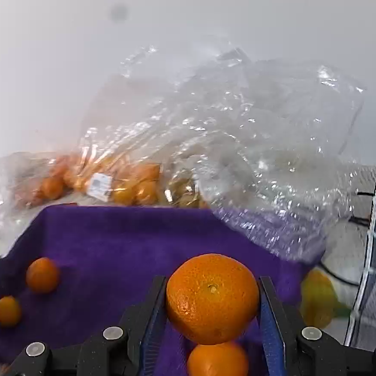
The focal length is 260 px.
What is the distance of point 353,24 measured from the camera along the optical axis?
266mm

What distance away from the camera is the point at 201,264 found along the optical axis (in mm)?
106

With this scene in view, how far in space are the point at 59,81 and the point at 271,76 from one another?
14.96 inches

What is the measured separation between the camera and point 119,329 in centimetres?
7.4

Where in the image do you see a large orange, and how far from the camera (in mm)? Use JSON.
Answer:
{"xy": [212, 297], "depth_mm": 92}

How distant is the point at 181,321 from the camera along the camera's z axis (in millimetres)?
92

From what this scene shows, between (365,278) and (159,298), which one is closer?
(159,298)

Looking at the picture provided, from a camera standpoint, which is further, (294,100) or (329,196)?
(294,100)

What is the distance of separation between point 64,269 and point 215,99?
0.27 m

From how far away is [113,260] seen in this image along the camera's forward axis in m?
0.29

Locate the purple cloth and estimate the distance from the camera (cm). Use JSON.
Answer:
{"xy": [122, 242], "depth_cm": 30.6}

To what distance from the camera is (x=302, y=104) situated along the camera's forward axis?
0.34m

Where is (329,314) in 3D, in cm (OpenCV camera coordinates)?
(12.2, 10.8, 18.6)

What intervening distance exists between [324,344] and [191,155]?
0.28 metres

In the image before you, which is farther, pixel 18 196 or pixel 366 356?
pixel 18 196

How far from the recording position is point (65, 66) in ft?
1.37

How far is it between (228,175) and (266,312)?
204 millimetres

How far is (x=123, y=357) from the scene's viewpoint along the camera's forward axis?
0.07 m

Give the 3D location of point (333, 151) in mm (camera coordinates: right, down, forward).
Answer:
(123, -34, 201)
